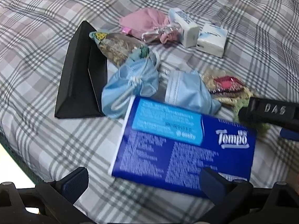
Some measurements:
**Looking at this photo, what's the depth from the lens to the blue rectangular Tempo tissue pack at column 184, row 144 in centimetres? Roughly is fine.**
Approx. 20cm

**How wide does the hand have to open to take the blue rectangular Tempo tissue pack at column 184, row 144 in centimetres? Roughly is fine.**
Approx. 9cm

